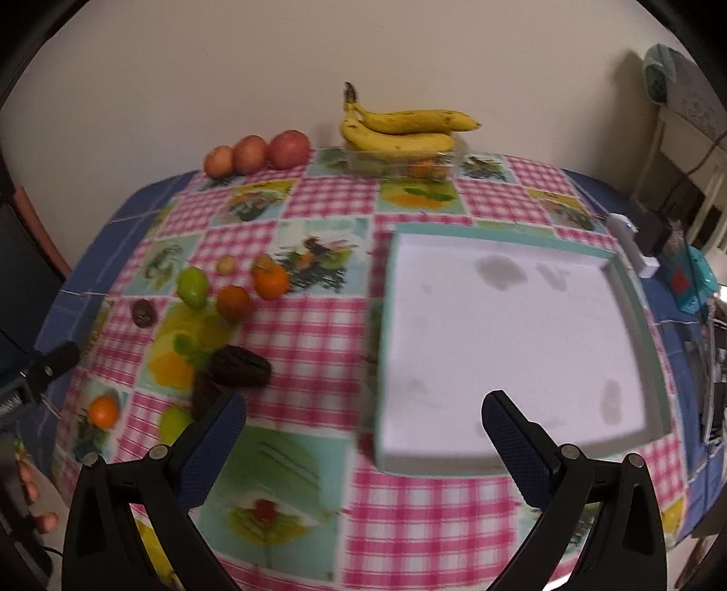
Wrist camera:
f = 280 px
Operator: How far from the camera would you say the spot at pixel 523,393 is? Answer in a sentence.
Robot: In camera coordinates, the spot at pixel 523,393 has a depth of 19.5 cm.
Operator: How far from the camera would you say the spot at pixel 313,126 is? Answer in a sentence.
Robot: In camera coordinates, the spot at pixel 313,126 has a depth of 45.6 cm.
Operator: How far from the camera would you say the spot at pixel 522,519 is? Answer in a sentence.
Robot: In camera coordinates, the spot at pixel 522,519 has a depth of 13.7 cm.
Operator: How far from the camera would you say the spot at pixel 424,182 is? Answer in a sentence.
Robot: In camera coordinates, the spot at pixel 424,182 has a depth of 37.7 cm.
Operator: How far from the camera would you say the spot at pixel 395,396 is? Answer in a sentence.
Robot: In camera coordinates, the spot at pixel 395,396 has a depth of 20.6 cm.
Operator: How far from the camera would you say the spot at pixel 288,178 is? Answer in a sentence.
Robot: In camera coordinates, the spot at pixel 288,178 has a depth of 41.7 cm.
